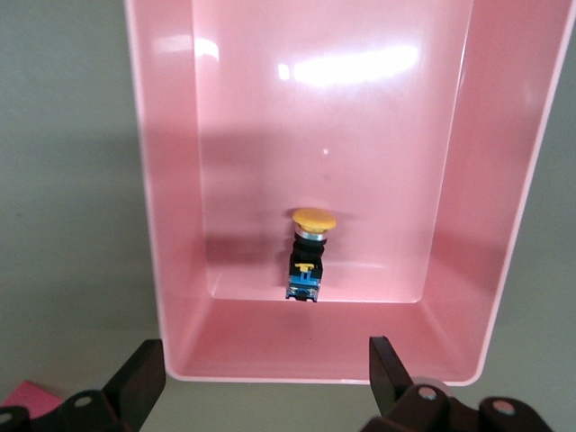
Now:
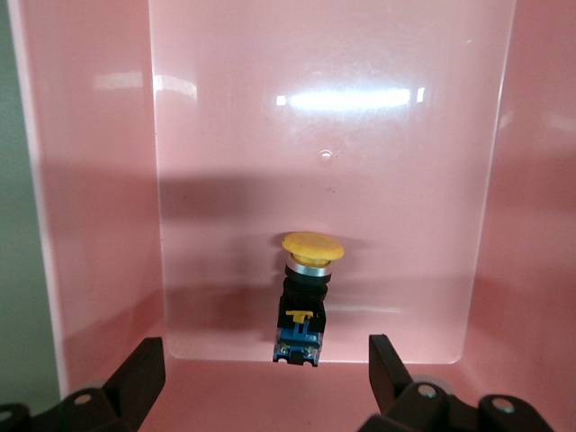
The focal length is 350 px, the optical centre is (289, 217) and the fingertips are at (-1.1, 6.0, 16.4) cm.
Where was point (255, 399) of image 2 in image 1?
[273, 322]
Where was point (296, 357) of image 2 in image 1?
[302, 295]
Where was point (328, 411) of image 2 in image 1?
[324, 331]
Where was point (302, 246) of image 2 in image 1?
[307, 219]
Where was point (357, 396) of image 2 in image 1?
[345, 323]
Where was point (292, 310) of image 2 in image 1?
[299, 263]
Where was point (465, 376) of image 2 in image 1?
[423, 311]
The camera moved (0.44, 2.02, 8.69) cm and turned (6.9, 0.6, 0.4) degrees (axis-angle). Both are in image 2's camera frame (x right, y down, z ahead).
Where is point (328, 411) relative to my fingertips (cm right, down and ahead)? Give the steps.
Match in image 1: (324, 331)
Lens distortion: small
With the camera's turn undone = (324, 331) rotated by (-6.9, -0.6, -0.4) degrees = (323, 379)
Shift in y = 379 − 411 = -32 px
Pixels from centre = 379 − 217 = 162 px
Depth = (focal length × move down − pixels from centre × move ahead) ÷ shift = (350 × 2.02 − 162 × 8.69) ÷ (-32) = (707 − 1407.78) ÷ (-32) = -700.78 ÷ (-32) = 21.9 cm
Right of the camera ≈ 2.5 cm
Down from the camera ≈ 12.3 cm
Offset = (right, down, depth) − fingertips = (2.5, 12.3, 21.9) − (-1.1, 6.0, 16.4) = (3.6, 6.3, 5.5) cm
Between the fingers? no
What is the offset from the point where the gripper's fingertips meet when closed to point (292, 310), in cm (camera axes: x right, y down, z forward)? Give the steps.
Match in image 1: (299, 263)
Lens distortion: small
With the camera's turn undone = (299, 263) rotated by (-6.9, -0.6, -0.4) degrees = (296, 307)
Shift in x = 296 − 292 = 4 px, too small to triangulate
Depth ≈ 20.9 cm
Right of the camera = (x − centre x) × depth ÷ focal length = (292 − 289) × 20.9 ÷ 350 = 0.2 cm
Down from the camera = (y − centre y) × depth ÷ focal length = (310 − 217) × 20.9 ÷ 350 = 5.6 cm
Offset = (right, down, depth) − fingertips = (0.2, 5.6, 20.9) − (-1.1, 6.0, 16.4) = (1.3, -0.4, 4.5) cm
Between the fingers? no
